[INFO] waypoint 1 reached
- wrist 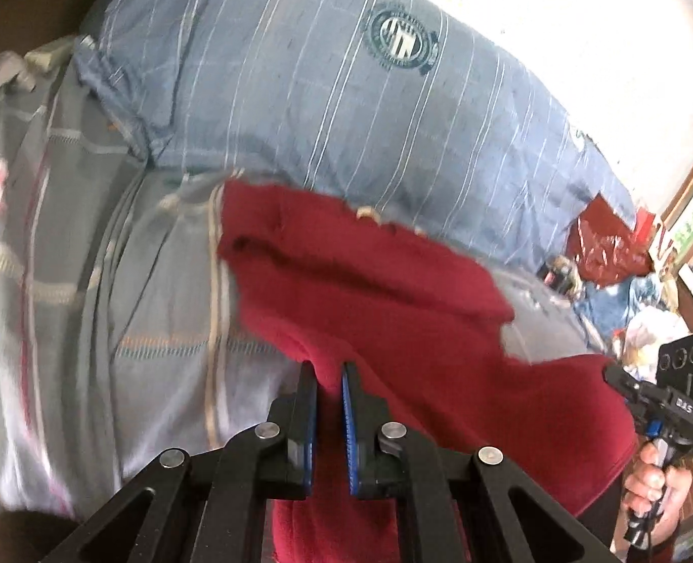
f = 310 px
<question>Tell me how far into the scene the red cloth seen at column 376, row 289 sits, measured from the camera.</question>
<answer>~0.344 m.</answer>
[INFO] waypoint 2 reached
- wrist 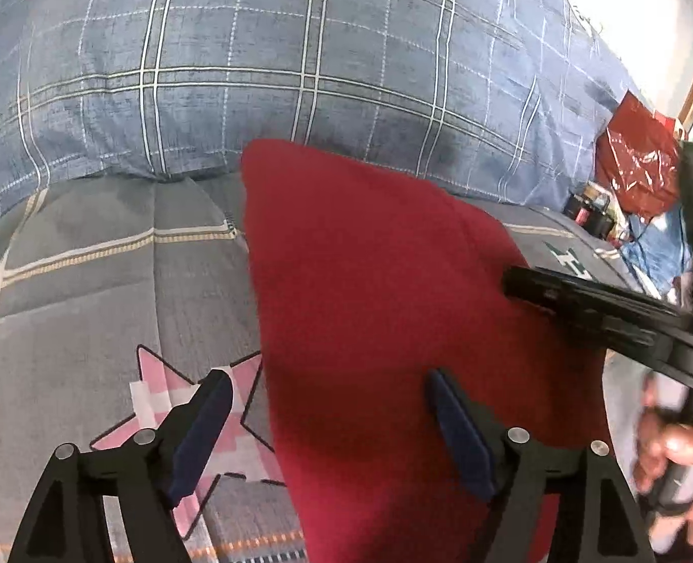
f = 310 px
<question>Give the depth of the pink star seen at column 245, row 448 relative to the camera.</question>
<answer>~0.138 m.</answer>
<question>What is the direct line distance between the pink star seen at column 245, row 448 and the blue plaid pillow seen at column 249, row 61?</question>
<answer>~0.311 m.</answer>
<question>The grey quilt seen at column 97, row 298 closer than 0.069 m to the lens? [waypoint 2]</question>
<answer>No.</answer>
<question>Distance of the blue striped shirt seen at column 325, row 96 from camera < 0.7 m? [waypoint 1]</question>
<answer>Yes.</answer>
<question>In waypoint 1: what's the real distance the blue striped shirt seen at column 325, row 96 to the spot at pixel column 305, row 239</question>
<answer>~0.290 m.</answer>
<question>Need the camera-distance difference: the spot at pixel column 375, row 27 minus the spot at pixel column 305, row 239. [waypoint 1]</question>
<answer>~0.081 m.</answer>
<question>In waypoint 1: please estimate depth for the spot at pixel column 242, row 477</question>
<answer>~0.060 m.</answer>
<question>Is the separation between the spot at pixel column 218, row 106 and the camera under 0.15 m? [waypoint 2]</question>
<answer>No.</answer>
